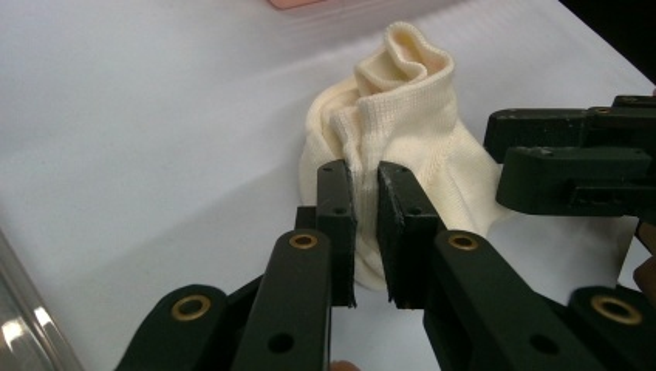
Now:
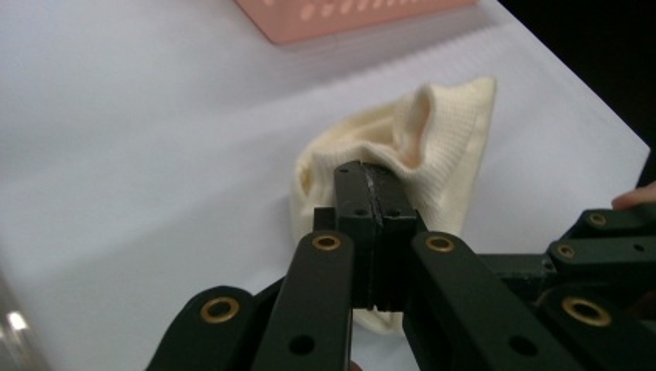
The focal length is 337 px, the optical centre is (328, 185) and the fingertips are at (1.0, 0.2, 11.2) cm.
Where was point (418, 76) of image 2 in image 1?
[429, 38]
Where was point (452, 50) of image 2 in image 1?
[465, 11]
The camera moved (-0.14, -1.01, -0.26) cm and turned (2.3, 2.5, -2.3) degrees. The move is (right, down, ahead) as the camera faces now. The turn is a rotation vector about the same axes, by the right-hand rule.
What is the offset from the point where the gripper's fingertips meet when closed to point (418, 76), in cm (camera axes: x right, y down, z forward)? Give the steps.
In image 1: (429, 38)
Lens distortion: small
With the camera's turn undone = (429, 38) rotated by (-2.3, -2.5, 2.3) degrees = (417, 59)
Parallax in y = 59 - 76 = -17 px
Pixels from centre = 59 - 185 = -126 px
Depth = (focal length * move down - pixels from centre * move ahead) / parallax = (337 * (-1.01) - (-126) * (-0.26)) / (-17) = (-340.37 - 32.76) / (-17) = -373.13 / (-17) = 21.9 cm
Right of the camera = (x - centre x) * depth / focal length = (418 - 328) * 21.9 / 337 = 5.8 cm
Down from the camera = (y - centre y) * depth / focal length = (76 - 185) * 21.9 / 337 = -7.1 cm
From the fingertips = (right, down, depth) - fingertips = (5.8, -7.1, 21.9) - (1.0, 0.2, 11.2) = (4.8, -7.3, 10.7) cm
Would the fingertips close on that exact spot? no
